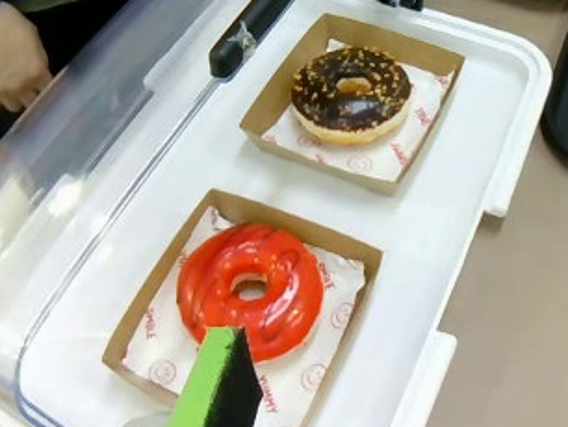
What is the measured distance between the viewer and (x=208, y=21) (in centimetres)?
33.4

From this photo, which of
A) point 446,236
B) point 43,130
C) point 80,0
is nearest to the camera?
point 43,130

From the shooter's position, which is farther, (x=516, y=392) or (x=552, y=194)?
(x=552, y=194)

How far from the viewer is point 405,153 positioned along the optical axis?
502mm

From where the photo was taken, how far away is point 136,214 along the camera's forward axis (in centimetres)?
49.6

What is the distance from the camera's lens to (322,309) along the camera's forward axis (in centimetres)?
43.4

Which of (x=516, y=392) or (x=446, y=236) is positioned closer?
(x=516, y=392)

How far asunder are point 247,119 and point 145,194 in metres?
0.096

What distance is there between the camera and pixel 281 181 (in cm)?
50.0

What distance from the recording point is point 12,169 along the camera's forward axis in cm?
29.6

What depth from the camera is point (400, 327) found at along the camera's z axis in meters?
0.427

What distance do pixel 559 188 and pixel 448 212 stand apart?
92 mm

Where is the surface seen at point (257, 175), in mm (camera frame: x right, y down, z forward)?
(-20, -28, 505)

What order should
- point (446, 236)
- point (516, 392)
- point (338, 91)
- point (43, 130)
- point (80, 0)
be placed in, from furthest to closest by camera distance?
point (80, 0), point (338, 91), point (446, 236), point (516, 392), point (43, 130)

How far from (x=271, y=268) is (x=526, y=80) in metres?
0.271

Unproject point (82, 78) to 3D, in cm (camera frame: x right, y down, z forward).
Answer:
(-10.1, -6.4, 32.1)

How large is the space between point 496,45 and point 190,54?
31.6 cm

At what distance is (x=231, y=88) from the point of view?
0.556 meters

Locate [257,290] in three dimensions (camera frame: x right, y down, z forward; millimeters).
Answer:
(-18, 49, 430)

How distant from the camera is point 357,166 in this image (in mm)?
497

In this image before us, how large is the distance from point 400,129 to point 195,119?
16.4 centimetres

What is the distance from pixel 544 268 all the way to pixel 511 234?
3.5 cm

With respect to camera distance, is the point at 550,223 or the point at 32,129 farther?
the point at 550,223
